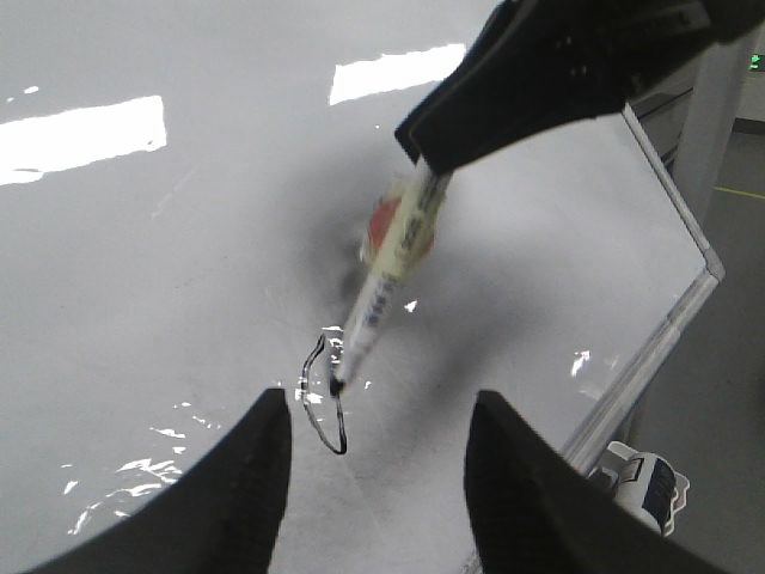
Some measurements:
How much should the hand move in the plane perpendicular to the gripper's axis to point right at the marker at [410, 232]?
Shift 0.5 inches right and 0.1 inches up.
How deep is the marker relative to the fingertips, in the gripper's pointing direction?
Around 4.7 inches to go.
